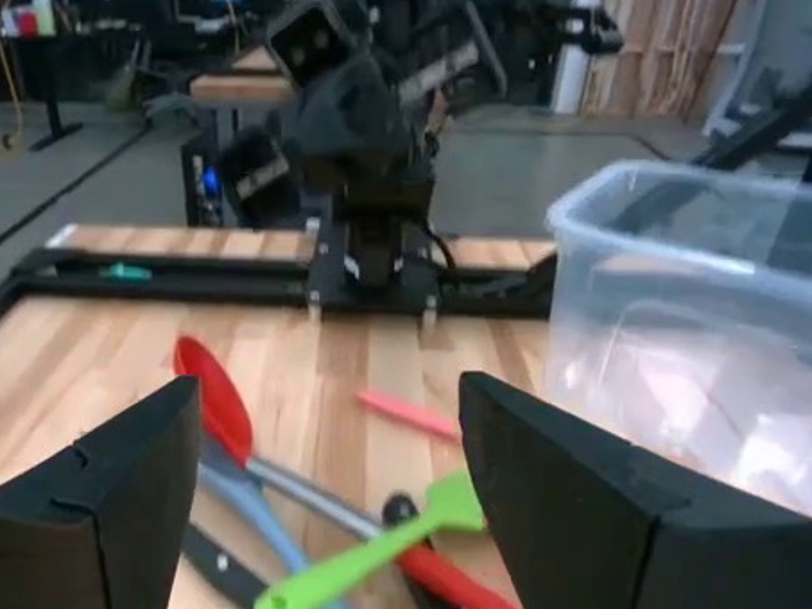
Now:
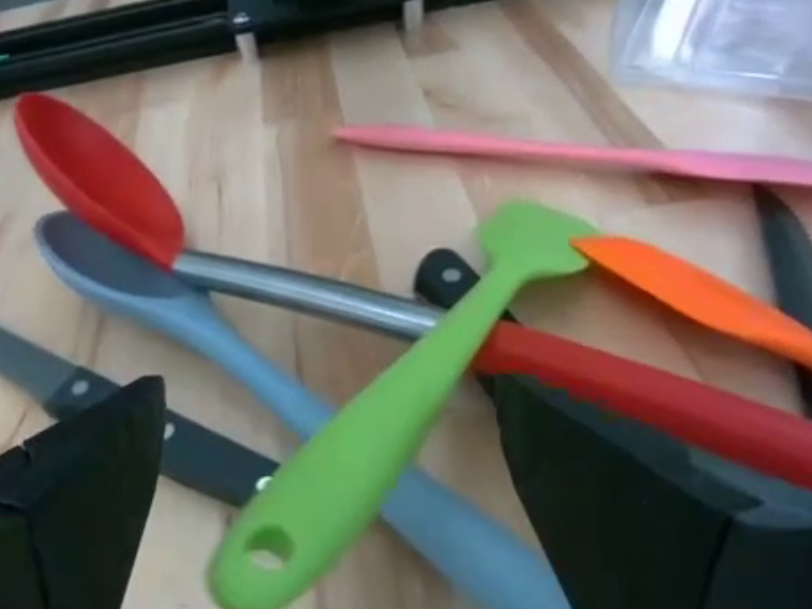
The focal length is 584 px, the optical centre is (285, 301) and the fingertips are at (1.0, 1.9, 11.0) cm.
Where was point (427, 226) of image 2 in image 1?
[402, 475]
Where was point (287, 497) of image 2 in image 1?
[286, 588]
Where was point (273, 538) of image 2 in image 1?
[278, 602]
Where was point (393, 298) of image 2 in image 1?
[368, 517]
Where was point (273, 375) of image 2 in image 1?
[288, 543]
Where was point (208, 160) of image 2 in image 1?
[274, 389]
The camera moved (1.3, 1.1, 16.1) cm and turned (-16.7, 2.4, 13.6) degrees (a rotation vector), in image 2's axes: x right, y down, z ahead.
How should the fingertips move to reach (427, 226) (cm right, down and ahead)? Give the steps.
In image 1: (402, 475)
Lens distortion: small
With the camera's turn undone = (402, 475) rotated by (16.7, -2.4, -13.6) degrees = (389, 273)
Shift in y = 273 − 226 = 47 px
Pixels from centre = 273 − 301 = -28 px
Depth = (focal length × move down − pixels from centre × move ahead) / shift = (584 × 1.1 − (-28) × 16.1) / 47 = (642.4 − (-450.8)) / 47 = 1093.2 / 47 = 23.3 cm
Right of the camera = (x − centre x) × depth / focal length = (427 − 285) × 23.3 / 584 = 5.7 cm
Down from the camera = (y − centre y) × depth / focal length = (226 − 301) × 23.3 / 584 = -3.0 cm
Offset = (right, down, depth) − fingertips = (5.7, -3.0, 23.3) − (1.0, 1.9, 11.0) = (4.7, -4.9, 12.3) cm
Is that point where the fingertips would close? no
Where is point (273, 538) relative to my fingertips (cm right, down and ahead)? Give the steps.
In image 1: (278, 602)
Lens distortion: small
With the camera's turn undone = (278, 602) rotated by (16.7, -2.4, -13.6) degrees = (301, 408)
Shift in y = 408 − 538 = -130 px
Pixels from centre = 408 − 301 = 107 px
Depth = (focal length × move down − pixels from centre × move ahead) / shift = (584 × 1.1 − 107 × 16.1) / (-130) = (642.4 − 1722.7) / (-130) = -1080.3 / (-130) = 8.3 cm
Right of the camera = (x − centre x) × depth / focal length = (273 − 285) × 8.3 / 584 = -0.2 cm
Down from the camera = (y − centre y) × depth / focal length = (538 − 301) × 8.3 / 584 = 3.4 cm
Offset = (right, down, depth) − fingertips = (-0.2, 3.4, 8.3) − (1.0, 1.9, 11.0) = (-1.2, 1.5, -2.7) cm
Is that point where the fingertips would close? maybe
